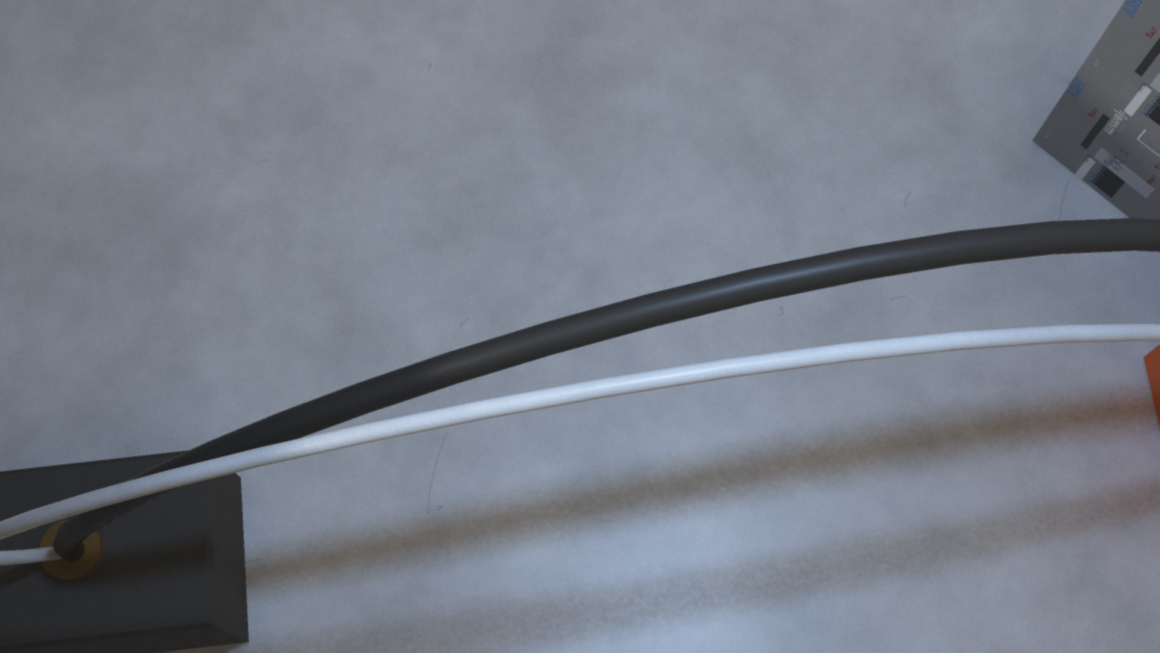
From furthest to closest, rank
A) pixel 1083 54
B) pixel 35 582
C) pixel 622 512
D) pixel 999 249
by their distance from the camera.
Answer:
pixel 1083 54, pixel 622 512, pixel 35 582, pixel 999 249

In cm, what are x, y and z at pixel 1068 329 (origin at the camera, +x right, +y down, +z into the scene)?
(13.3, 0.1, 42.2)

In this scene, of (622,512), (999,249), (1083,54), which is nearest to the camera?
(999,249)

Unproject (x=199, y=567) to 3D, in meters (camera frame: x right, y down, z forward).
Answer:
(-0.147, 0.093, 0.597)

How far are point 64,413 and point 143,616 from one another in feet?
0.424

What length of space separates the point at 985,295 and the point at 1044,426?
0.210 ft

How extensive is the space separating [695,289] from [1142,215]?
0.349 meters

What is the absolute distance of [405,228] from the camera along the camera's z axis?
70.5 cm

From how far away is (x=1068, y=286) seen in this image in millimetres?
694

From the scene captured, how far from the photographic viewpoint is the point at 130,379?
2.247ft

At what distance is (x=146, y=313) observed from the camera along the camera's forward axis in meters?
0.694

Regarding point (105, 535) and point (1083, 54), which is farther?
point (1083, 54)

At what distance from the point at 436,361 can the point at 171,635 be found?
0.750ft

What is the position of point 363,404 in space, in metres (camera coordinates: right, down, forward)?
(-0.062, 0.023, 0.446)

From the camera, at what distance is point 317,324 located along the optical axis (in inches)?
27.23

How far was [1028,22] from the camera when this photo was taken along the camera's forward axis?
73.2 centimetres

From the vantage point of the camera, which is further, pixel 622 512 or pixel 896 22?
pixel 896 22

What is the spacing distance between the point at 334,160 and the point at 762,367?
0.366 meters

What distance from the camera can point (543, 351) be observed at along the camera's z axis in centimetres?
43.1

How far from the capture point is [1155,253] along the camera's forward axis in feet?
2.290

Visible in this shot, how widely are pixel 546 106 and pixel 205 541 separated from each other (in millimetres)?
258

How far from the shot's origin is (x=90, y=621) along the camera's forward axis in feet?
1.940
